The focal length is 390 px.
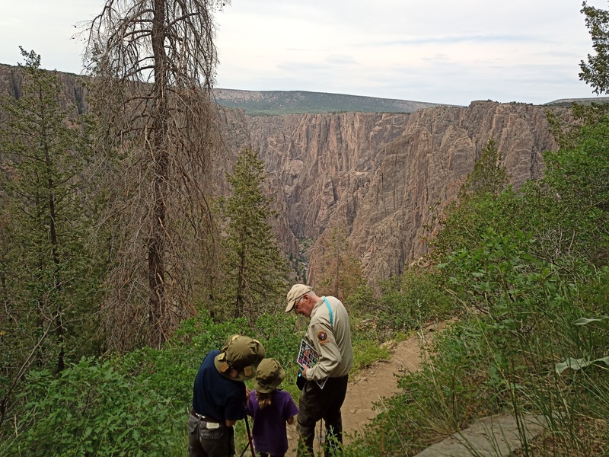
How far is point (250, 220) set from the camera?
53.6ft

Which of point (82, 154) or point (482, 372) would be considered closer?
point (482, 372)

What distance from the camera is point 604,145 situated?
287 inches

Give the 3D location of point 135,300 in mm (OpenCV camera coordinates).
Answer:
(-2192, 935, 5066)

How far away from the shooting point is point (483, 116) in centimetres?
7788

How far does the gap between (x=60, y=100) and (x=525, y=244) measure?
50.9 feet

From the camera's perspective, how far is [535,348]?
262 cm

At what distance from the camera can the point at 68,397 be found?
3.39m

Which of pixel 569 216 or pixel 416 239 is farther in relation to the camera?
pixel 416 239

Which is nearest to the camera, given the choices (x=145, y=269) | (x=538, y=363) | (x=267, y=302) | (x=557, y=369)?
(x=557, y=369)

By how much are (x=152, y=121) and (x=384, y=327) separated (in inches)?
386

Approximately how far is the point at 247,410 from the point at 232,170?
3615mm

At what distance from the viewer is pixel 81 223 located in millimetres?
13672

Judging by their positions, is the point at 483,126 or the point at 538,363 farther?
the point at 483,126

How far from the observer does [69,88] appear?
78750mm

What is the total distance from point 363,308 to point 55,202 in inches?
544

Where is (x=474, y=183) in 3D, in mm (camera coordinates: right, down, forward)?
(11869, -3107, 27188)

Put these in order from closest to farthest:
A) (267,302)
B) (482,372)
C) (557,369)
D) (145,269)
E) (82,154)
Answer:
1. (557,369)
2. (482,372)
3. (145,269)
4. (82,154)
5. (267,302)

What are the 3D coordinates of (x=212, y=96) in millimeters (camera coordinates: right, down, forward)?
(-1290, -1857, 5480)

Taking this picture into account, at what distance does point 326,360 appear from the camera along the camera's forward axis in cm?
314

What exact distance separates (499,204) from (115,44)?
7674 mm

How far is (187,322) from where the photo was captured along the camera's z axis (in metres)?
5.10

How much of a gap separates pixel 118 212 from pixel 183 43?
2.32 m
